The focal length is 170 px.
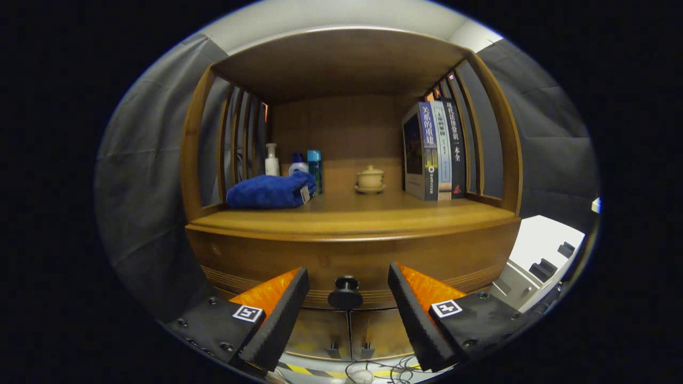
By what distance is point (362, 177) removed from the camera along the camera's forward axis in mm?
463

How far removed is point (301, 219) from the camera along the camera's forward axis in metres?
0.252

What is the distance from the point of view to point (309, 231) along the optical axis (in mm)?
203

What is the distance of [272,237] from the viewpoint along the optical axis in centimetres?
19.5

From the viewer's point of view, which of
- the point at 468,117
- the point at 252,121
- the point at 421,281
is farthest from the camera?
the point at 252,121

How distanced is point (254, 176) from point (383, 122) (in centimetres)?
45.5

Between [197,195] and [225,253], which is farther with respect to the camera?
[197,195]

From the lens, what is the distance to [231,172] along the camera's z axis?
1.161 feet

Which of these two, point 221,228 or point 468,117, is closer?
point 221,228

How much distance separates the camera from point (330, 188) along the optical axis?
565mm

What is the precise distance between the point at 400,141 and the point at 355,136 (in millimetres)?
151

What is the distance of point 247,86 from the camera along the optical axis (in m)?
0.333

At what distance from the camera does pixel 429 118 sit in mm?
313

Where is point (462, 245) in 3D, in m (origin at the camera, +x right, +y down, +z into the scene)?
(0.155, 0.071, 0.189)

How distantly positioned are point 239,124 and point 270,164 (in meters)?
0.180

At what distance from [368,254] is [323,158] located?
0.437m

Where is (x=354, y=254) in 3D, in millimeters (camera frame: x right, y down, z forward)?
(9, 73, 190)
